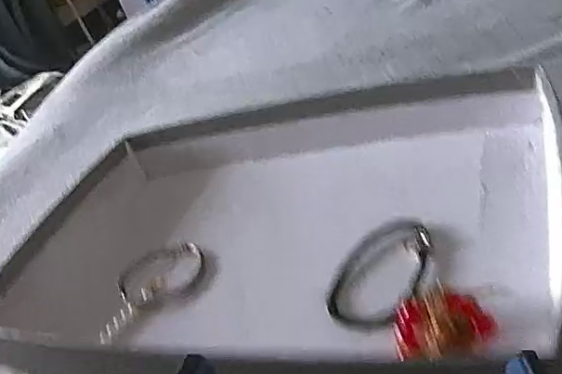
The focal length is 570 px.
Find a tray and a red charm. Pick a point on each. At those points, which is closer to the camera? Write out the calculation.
Tray: pixel (281, 188), depth: about 33.3 cm
Red charm: pixel (442, 322), depth: about 19.9 cm
Compare the depths: 19.9 < 33.3
Closer to the camera: red charm
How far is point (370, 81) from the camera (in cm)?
43.0
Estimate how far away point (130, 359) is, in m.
0.205
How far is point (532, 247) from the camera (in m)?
0.234
